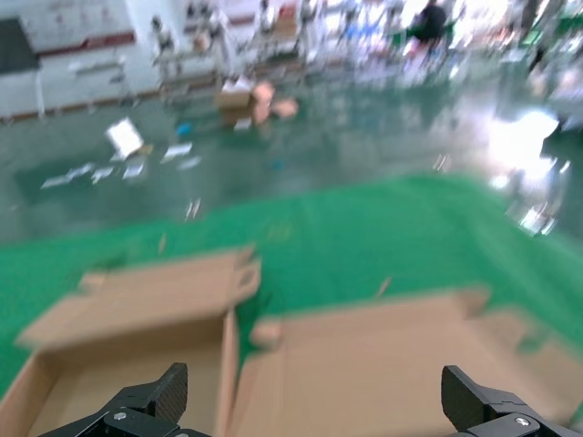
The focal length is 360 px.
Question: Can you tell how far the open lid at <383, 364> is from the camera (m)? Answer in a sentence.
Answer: The open lid at <383, 364> sits about 0.38m away.

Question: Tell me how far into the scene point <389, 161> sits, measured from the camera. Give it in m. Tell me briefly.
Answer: Roughly 3.09m.

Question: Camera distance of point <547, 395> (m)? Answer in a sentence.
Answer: It's 0.30m away.

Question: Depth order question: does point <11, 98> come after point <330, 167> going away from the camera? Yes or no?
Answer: Yes.

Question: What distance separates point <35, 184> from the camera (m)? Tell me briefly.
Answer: Around 3.61m.

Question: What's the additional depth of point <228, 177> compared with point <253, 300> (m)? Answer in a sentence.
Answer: I'd say 2.65m.

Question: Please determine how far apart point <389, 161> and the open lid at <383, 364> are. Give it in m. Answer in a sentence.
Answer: I'd say 2.89m.

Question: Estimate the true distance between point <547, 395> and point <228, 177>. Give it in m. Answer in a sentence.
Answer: It's about 3.04m.

